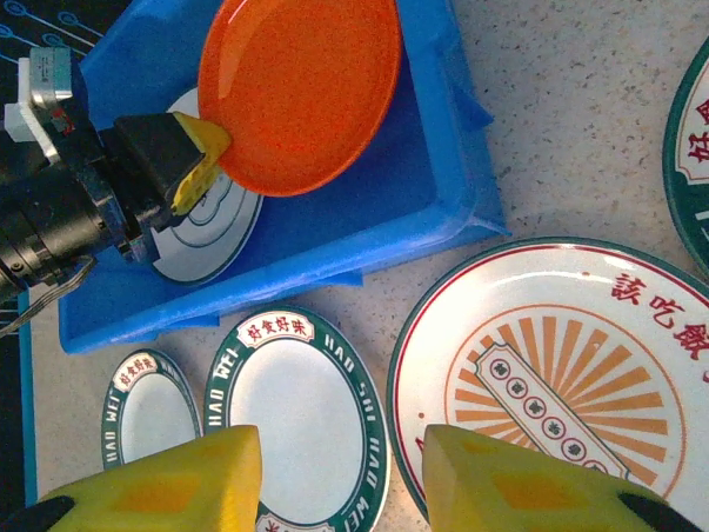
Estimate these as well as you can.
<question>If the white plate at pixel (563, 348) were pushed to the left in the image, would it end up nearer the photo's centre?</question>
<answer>Yes.</answer>
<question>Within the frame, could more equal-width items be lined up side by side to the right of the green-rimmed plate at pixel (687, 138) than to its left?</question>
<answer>No.</answer>
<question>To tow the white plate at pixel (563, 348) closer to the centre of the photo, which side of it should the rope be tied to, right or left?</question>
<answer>Left.</answer>
